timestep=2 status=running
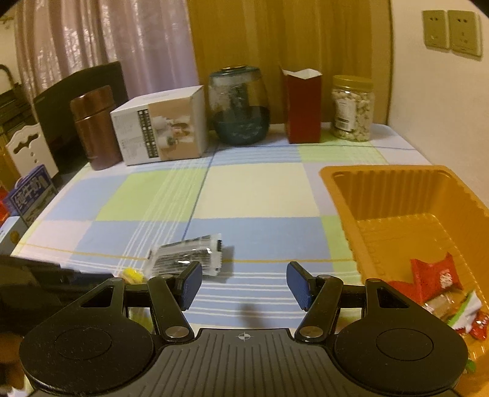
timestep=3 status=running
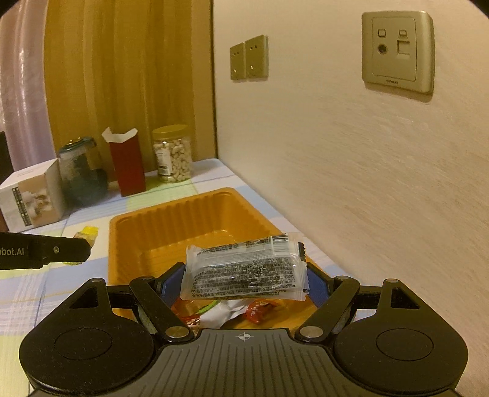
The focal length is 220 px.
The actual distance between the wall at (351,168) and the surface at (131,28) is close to 64.4 cm.
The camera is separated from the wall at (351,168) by 25.2 cm.
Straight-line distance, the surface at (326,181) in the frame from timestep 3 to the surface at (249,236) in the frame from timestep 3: 13.4 cm.
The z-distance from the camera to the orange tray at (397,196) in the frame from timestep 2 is 24.0 cm.
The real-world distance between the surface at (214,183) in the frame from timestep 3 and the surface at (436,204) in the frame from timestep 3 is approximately 47.3 cm.
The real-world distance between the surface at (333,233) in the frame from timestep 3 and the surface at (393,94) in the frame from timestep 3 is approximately 20.6 cm.
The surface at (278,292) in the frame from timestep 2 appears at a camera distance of 20.0 cm.
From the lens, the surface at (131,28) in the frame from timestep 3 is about 41.8 cm away.
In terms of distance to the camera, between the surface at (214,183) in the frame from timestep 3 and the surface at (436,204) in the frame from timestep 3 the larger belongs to the surface at (214,183) in the frame from timestep 3.
